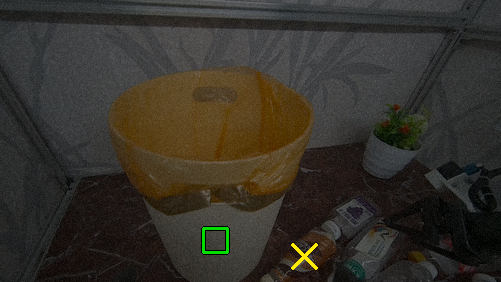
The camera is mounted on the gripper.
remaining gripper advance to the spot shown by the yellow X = 20.0 cm
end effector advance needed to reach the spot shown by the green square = 13.5 cm
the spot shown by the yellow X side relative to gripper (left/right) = right
